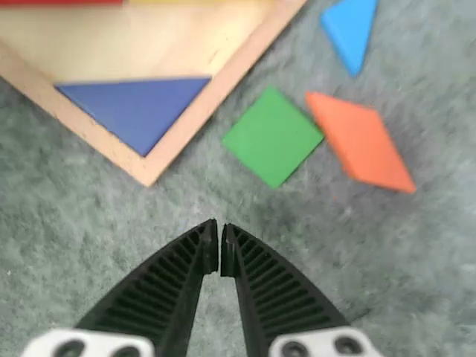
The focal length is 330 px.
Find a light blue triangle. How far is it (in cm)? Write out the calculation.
Position in the image: (350, 25)
Edges: (324, 29), (368, 38)
Apparent size = √((368 − 324)² + (38 − 29)²) = 45 px
Actual size ≈ 2.1 cm
Depth = focal length × actual size / apparent size = 330 × 2.1 / 45 = 15.4 cm
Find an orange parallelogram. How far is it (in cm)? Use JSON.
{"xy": [361, 140], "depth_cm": 16.3}
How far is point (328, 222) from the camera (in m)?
0.176
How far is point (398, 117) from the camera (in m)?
0.177
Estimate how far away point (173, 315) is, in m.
0.084
